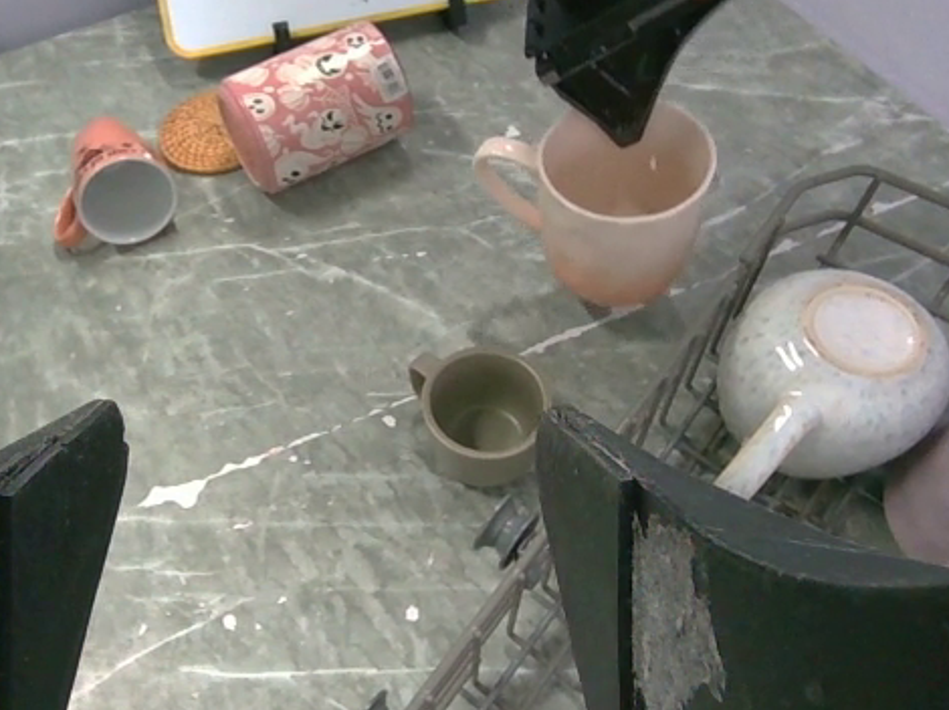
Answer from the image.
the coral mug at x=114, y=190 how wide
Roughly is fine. 7 centimetres
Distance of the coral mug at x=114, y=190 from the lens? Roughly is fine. 55 centimetres
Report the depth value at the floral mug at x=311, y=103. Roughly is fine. 53 centimetres
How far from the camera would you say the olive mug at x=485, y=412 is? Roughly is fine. 45 centimetres
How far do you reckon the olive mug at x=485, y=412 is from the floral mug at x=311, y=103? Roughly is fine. 24 centimetres
